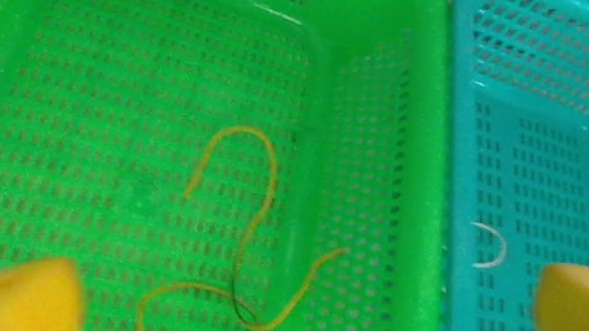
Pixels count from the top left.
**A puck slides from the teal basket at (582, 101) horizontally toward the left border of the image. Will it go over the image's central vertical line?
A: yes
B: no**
A: yes

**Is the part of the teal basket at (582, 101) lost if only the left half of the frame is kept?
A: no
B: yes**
B: yes

